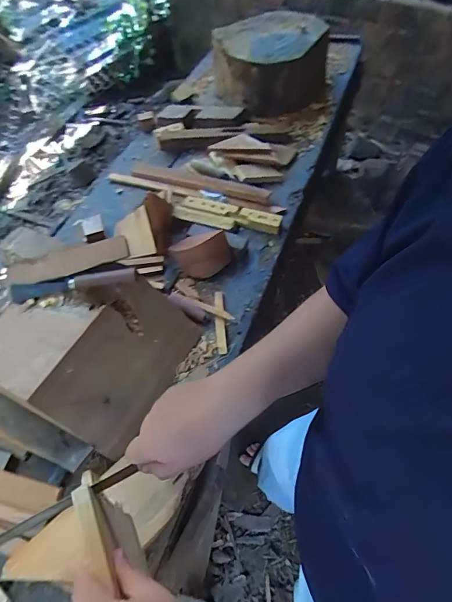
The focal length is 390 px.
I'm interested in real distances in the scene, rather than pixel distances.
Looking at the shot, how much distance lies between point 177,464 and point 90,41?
2711 millimetres

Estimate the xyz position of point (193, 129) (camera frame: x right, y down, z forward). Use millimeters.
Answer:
(-109, -572, 1284)

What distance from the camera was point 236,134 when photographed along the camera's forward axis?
1241 millimetres

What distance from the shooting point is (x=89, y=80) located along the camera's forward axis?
93.36 inches

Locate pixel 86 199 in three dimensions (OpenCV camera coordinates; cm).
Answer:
(-43.6, -31.7, 121.3)

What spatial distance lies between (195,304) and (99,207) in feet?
1.600

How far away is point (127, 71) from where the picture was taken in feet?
7.668

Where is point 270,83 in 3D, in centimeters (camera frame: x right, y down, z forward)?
(14.4, -70.5, 125.2)

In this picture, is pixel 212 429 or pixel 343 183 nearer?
pixel 212 429

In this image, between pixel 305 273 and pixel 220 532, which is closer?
pixel 220 532

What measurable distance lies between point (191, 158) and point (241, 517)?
3.668 ft

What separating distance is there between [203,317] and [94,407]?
30.7 cm

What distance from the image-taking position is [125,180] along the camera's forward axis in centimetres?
122.7

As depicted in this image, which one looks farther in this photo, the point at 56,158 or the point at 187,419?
the point at 56,158

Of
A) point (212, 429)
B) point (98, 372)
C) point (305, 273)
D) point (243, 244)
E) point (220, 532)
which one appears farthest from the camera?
point (305, 273)

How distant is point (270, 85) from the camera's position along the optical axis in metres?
1.254

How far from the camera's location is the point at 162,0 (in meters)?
2.275

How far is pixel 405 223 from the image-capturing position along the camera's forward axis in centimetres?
27.0

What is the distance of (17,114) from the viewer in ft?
7.721

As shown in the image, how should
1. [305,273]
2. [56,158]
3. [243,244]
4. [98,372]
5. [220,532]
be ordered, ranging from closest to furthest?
[98,372]
[243,244]
[220,532]
[305,273]
[56,158]

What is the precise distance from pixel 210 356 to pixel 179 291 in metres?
0.195

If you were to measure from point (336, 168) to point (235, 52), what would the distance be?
37.18 inches

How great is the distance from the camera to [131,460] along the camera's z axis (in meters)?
0.376
